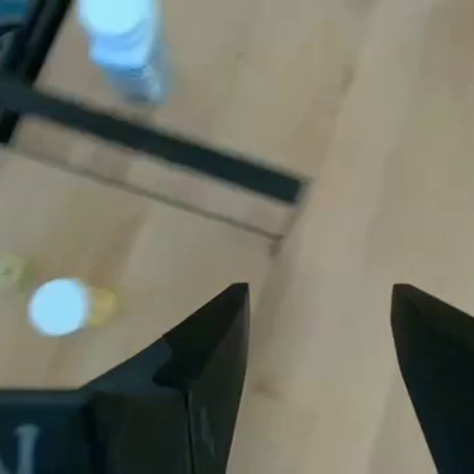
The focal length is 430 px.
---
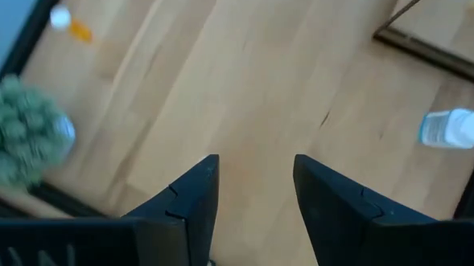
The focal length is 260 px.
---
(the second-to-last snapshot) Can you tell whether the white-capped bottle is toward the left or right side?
left
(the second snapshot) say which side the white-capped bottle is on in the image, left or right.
right
